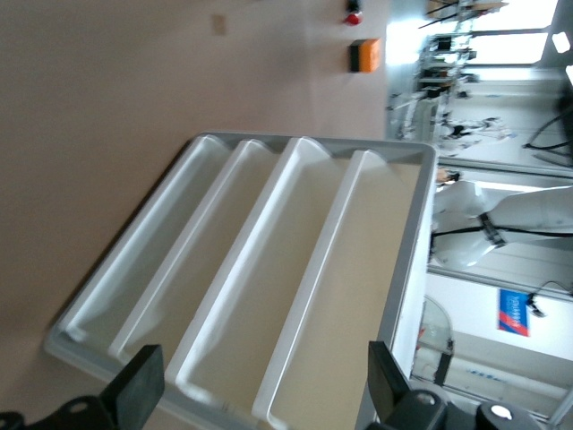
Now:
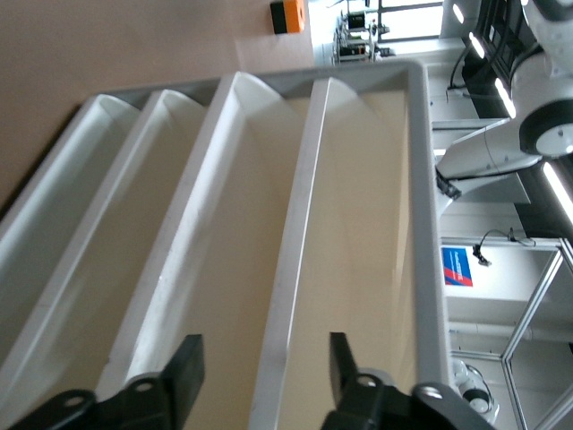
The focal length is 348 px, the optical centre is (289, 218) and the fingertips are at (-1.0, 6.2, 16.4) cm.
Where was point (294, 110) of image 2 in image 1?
[338, 167]
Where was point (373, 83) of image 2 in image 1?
[400, 157]
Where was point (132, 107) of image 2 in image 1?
[225, 145]
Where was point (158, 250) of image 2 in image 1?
[230, 256]
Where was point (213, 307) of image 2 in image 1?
[258, 299]
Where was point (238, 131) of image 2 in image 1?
[296, 177]
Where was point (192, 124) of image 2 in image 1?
[266, 165]
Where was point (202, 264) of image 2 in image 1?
[256, 269]
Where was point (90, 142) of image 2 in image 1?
[194, 169]
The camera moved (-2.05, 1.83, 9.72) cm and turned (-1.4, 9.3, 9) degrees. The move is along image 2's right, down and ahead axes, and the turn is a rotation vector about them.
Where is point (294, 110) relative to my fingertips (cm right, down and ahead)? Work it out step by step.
Match in image 1: (338, 167)
Lens distortion: small
With the camera's turn undone = (338, 167) rotated by (1.4, -9.3, -9) degrees = (272, 156)
Disparity in y = 156 - 110 = 46 px
Pixels from centre = 156 - 218 = -62 px
Depth = (focal length * move down - pixels from centre * move ahead) / disparity = (348 * 1.83 - (-62) * 9.72) / 46 = (636.84 - (-602.64)) / 46 = 1239.48 / 46 = 26.9 cm
Right of the camera = (x - centre x) * depth / focal length = (294 - 289) * 26.9 / 348 = 0.4 cm
Down from the camera = (y - centre y) * depth / focal length = (110 - 218) * 26.9 / 348 = -8.3 cm
Offset = (right, down, depth) - fingertips = (0.4, -8.3, 26.9) - (-1.0, 6.2, 16.4) = (1.4, -14.5, 10.5) cm
Is that point where the fingertips would close? no
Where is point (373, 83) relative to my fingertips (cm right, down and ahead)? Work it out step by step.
Match in image 1: (400, 157)
Lens distortion: small
With the camera's turn undone = (400, 157) rotated by (1.4, -9.3, -9) degrees = (330, 139)
Disparity in y = 139 - 83 = 56 px
Pixels from centre = 139 - 218 = -79 px
Depth = (focal length * move down - pixels from centre * move ahead) / disparity = (348 * 1.83 - (-79) * 9.72) / 56 = (636.84 - (-767.88)) / 56 = 1404.72 / 56 = 25.1 cm
Right of the camera = (x - centre x) * depth / focal length = (373 - 289) * 25.1 / 348 = 6.1 cm
Down from the camera = (y - centre y) * depth / focal length = (83 - 218) * 25.1 / 348 = -9.7 cm
Offset = (right, down, depth) - fingertips = (6.1, -9.7, 25.1) - (-1.0, 6.2, 16.4) = (7.1, -15.9, 8.7) cm
Is that point where the fingertips would close? no
